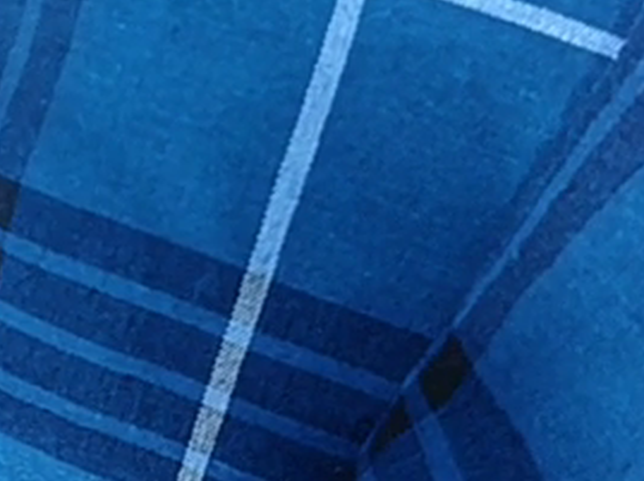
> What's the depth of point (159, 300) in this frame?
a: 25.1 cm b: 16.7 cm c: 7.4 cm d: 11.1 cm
d
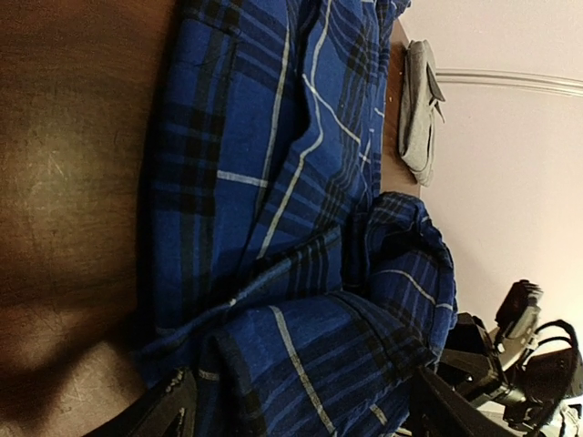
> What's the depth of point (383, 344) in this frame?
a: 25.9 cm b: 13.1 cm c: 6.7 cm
b
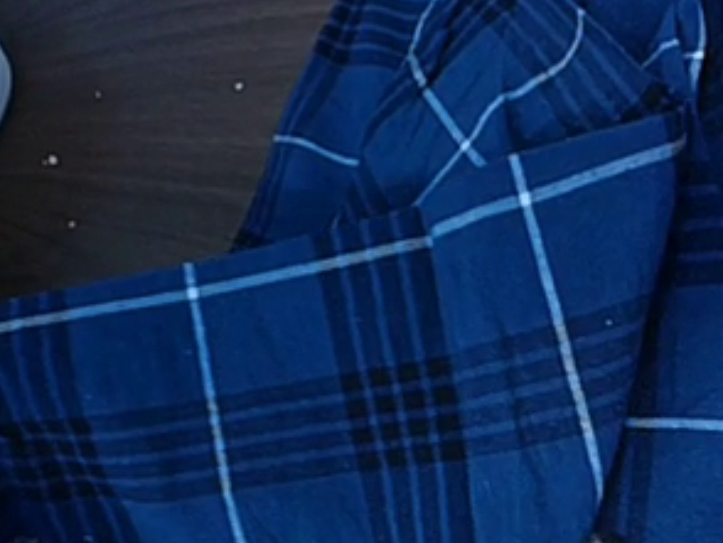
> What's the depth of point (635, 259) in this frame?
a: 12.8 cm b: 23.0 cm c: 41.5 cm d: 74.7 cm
b
